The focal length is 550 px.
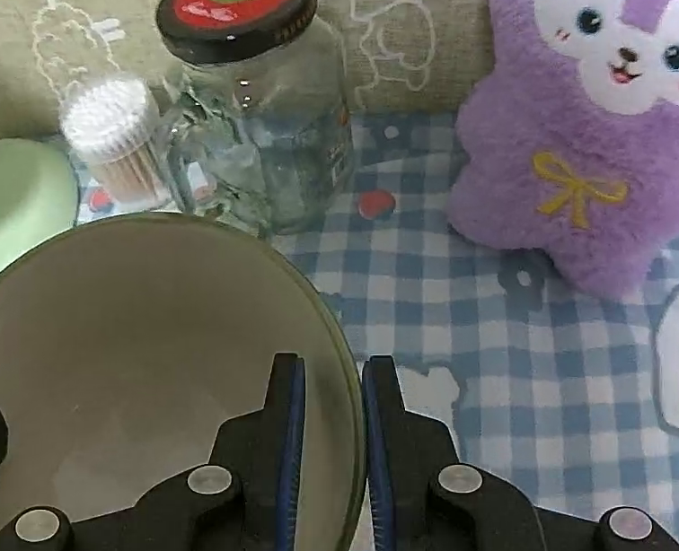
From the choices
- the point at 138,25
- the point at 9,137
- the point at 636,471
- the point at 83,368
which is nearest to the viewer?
the point at 83,368

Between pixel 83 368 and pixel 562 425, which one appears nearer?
pixel 83 368

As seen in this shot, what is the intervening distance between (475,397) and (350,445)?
163mm

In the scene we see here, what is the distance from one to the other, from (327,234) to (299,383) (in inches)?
8.21

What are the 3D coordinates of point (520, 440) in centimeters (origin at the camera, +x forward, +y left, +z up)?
(24.5, -8.5, -7.9)

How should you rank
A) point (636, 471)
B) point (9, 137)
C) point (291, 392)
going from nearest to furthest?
1. point (291, 392)
2. point (636, 471)
3. point (9, 137)

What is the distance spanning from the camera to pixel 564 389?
0.256m

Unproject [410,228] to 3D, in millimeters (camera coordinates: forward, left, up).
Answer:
(311, -40, 26)

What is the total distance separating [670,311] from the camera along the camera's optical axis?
26.5 cm

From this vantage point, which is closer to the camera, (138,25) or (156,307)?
(156,307)

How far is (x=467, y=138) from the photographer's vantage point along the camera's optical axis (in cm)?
27.1

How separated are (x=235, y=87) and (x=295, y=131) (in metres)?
0.039

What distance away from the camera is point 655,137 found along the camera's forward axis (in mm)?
201

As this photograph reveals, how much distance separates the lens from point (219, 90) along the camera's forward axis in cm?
22.5

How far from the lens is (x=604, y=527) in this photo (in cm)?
6.9

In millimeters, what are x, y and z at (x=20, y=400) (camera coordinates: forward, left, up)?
(147, 98, -40)

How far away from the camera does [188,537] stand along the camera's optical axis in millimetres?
69

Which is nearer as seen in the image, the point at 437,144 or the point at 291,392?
the point at 291,392

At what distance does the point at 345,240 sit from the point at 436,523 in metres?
0.242

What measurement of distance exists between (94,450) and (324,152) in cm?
18.2

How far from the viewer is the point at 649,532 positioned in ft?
0.215

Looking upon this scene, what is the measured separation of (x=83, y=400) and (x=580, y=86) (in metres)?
0.222

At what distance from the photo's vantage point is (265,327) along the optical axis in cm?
14.2
